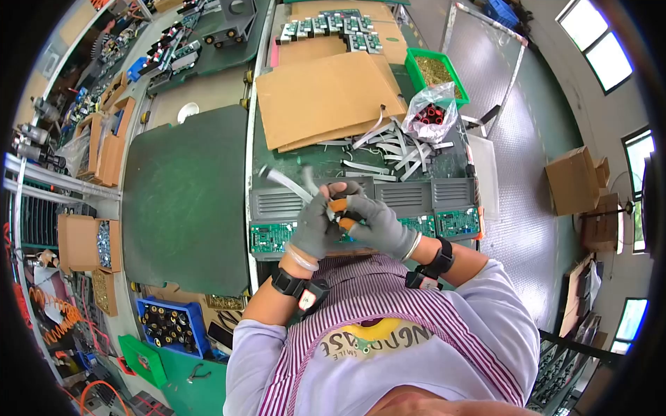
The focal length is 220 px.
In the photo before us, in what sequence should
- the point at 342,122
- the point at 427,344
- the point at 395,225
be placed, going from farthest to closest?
1. the point at 342,122
2. the point at 395,225
3. the point at 427,344

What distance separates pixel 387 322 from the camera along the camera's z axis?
0.246 m

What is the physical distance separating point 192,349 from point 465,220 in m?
0.954

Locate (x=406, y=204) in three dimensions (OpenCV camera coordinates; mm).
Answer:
(185, -9, 522)

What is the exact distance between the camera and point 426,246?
313 millimetres

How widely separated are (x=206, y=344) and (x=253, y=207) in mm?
539

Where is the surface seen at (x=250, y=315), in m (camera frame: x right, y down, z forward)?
(-0.141, 0.185, 0.316)

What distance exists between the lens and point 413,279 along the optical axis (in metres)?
0.324

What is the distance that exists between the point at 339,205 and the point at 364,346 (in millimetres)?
202

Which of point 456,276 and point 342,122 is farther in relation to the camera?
point 342,122

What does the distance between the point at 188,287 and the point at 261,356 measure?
470mm

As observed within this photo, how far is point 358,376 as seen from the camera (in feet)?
0.581

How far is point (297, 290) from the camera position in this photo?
327 mm

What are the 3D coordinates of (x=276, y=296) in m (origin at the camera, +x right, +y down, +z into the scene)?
(-0.092, 0.144, 0.322)

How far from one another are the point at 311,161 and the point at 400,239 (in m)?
0.360

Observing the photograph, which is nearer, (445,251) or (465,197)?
(445,251)

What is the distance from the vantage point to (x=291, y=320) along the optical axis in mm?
332

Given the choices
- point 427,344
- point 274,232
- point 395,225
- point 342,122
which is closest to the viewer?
point 427,344

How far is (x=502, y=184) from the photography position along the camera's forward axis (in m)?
1.440

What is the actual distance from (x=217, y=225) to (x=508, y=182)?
2.144 m

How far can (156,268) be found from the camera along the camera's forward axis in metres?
0.533

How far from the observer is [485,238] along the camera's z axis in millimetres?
1363

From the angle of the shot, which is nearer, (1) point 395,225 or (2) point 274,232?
(1) point 395,225
